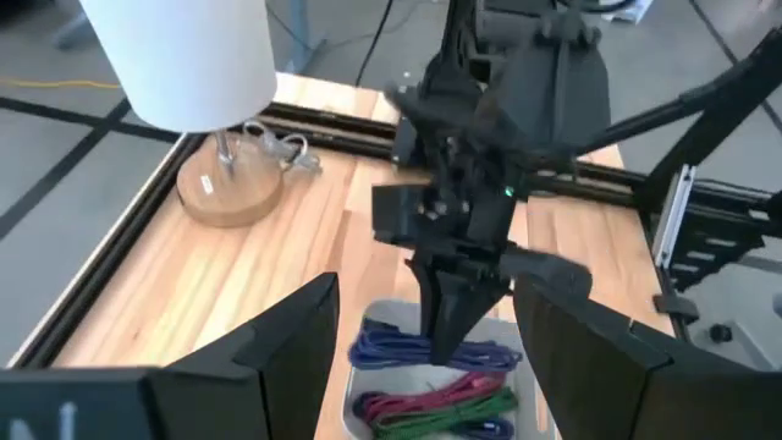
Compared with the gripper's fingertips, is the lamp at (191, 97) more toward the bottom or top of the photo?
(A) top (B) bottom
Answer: A
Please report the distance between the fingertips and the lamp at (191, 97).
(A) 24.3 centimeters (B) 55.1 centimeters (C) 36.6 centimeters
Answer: C
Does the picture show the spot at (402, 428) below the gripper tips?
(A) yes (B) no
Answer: A
